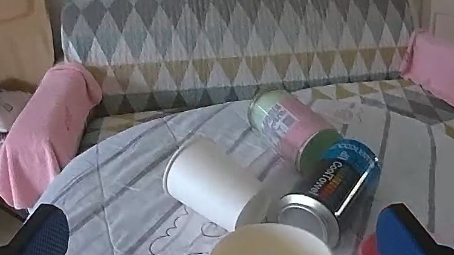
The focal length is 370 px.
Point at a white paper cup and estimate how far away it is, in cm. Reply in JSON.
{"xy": [202, 177], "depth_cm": 33.4}
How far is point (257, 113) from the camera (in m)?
0.475
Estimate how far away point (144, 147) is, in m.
0.486
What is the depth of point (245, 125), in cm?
53.2
